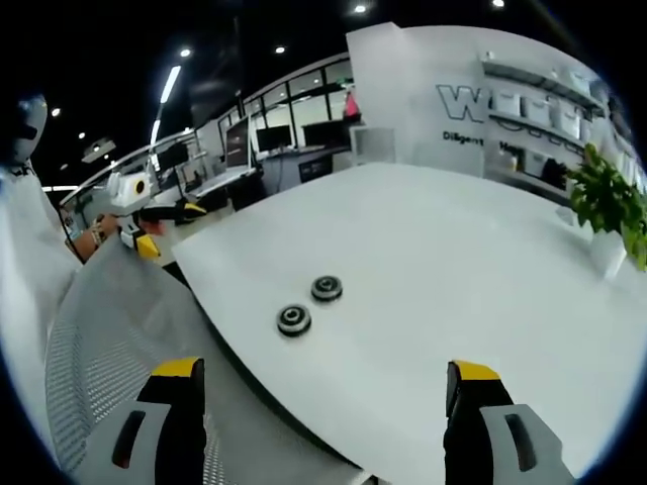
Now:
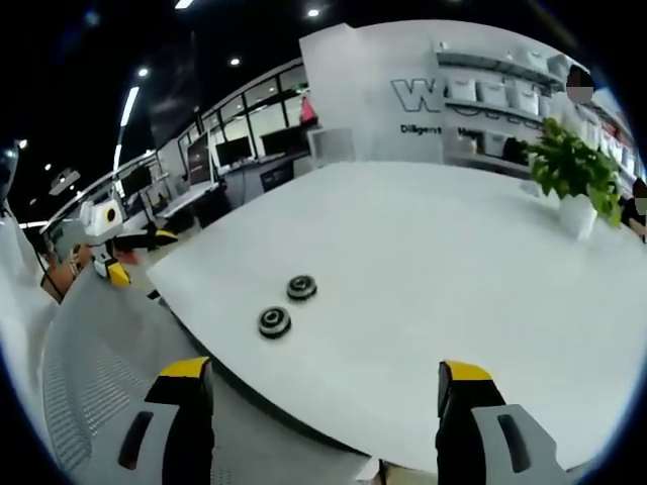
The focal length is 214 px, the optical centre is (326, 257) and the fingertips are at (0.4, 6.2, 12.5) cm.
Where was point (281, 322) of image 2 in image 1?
[301, 321]
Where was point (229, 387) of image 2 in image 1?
[236, 372]
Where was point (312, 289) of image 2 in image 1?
[338, 291]
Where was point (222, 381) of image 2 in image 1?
[231, 367]
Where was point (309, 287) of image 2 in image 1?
[335, 289]
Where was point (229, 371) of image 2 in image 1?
[239, 359]
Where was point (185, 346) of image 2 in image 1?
[202, 328]
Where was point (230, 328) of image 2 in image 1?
[249, 320]
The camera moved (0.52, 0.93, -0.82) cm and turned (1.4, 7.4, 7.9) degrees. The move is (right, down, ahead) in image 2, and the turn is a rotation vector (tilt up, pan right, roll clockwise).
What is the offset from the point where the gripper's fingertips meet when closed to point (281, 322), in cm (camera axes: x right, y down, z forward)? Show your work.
Same point in image 1: (301, 321)
Lens distortion: too large to triangulate
Depth ≈ 24.7 cm
Right of the camera ≈ -5.4 cm
Down from the camera ≈ 7.9 cm
Offset = (right, down, depth) − fingertips = (-5.4, 7.9, 24.7) − (0.4, 6.2, 12.5) = (-5.8, 1.7, 12.2) cm
Is that point where the fingertips would close? no
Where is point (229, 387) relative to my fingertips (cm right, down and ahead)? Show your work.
Same point in image 1: (236, 372)
Lens distortion: too large to triangulate
Depth ≈ 19.9 cm
Right of the camera ≈ -11.3 cm
Down from the camera ≈ 15.3 cm
Offset = (right, down, depth) − fingertips = (-11.3, 15.3, 19.9) − (0.4, 6.2, 12.5) = (-11.7, 9.1, 7.4) cm
Is that point where the fingertips would close? no
